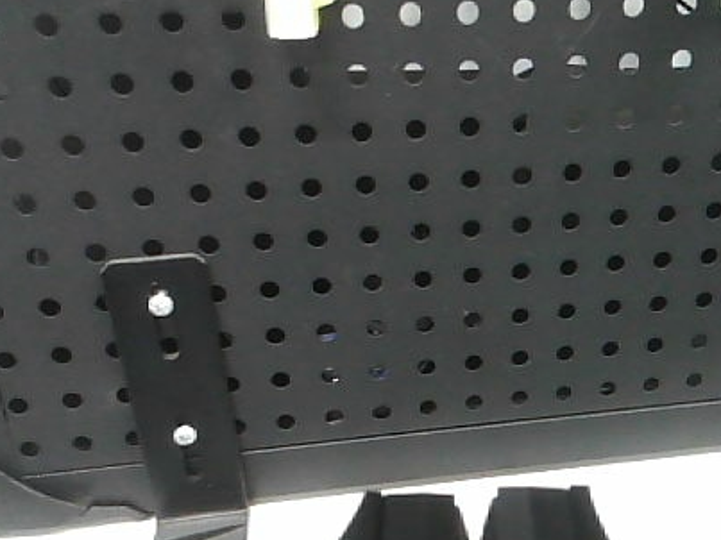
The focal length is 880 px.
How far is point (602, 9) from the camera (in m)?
0.256
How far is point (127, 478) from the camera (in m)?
0.294
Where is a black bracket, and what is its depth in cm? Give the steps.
Location: (178, 383)
Edges: (130, 395), (228, 375)
Size in pixels = sqrt((228 - 130)**2 + (395 - 375)**2) = 100 px
Physical size ~ 3.1 cm
Depth = focal length * physical size / size in pixels = 880 * 3.1 / 100 = 27.3 cm
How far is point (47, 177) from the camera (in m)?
0.250
